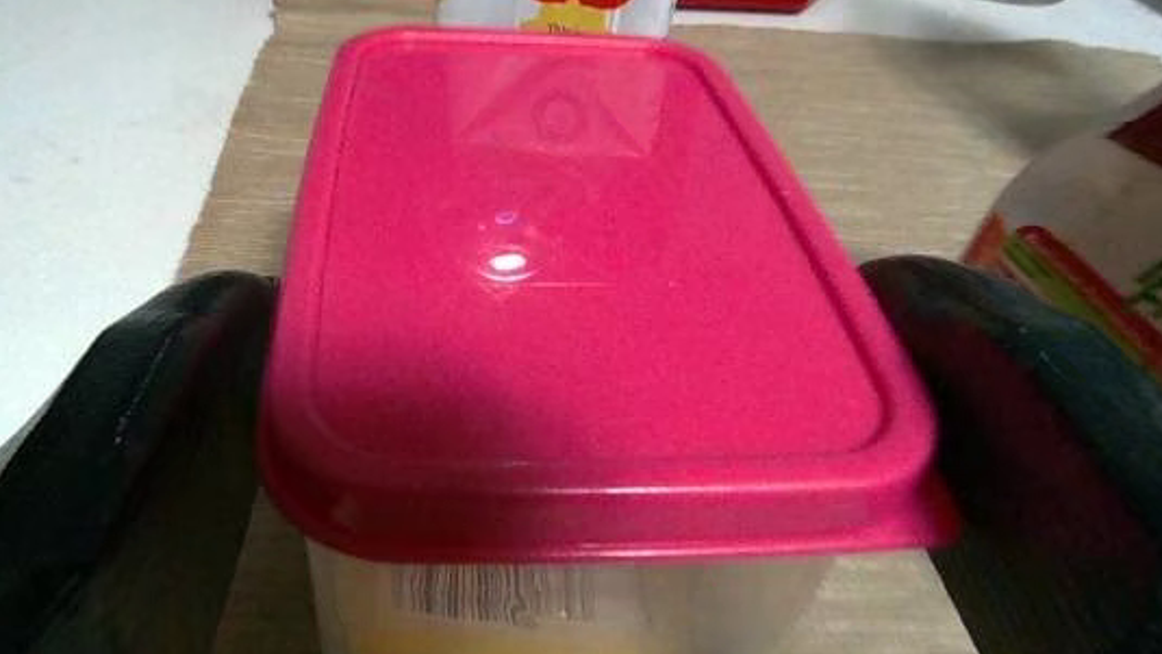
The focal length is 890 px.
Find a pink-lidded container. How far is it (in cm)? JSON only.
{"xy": [594, 394], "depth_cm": 8.1}
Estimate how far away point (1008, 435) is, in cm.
7.0
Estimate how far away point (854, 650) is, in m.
0.14
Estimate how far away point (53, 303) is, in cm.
19.6
